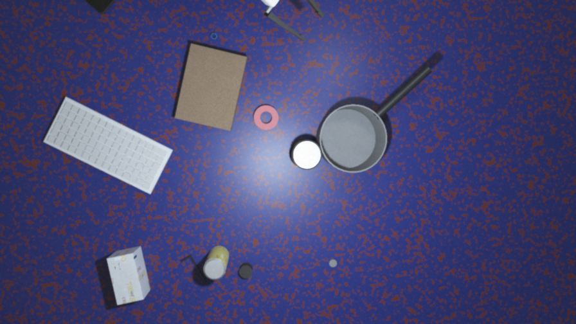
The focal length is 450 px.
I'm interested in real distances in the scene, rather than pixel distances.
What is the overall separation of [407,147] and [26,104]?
1.01 meters

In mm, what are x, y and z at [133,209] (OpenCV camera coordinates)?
(-409, 127, 1200)

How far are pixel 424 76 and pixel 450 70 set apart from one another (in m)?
0.17

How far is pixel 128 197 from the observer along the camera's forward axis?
1.20 meters

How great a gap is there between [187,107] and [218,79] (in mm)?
109

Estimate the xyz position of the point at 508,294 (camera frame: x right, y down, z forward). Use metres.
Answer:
(0.622, 0.372, 1.279)

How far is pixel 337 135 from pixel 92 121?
0.64 metres

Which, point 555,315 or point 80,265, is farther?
point 555,315

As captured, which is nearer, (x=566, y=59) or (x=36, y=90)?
(x=36, y=90)

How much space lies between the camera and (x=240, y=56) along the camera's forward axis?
1166 mm

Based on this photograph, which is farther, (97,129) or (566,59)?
(566,59)

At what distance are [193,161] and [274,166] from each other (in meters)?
0.21

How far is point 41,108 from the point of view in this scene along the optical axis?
1172 mm

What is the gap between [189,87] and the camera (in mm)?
1162

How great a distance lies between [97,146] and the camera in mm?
1169

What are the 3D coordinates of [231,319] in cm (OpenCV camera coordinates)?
(-15.3, 42.8, 123.2)

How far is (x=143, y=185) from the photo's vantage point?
1.18 m

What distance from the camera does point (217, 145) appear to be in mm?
1206

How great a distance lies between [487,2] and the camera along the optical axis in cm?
123.2

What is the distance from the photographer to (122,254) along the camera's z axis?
113.4cm

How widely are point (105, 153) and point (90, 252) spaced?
0.27 m
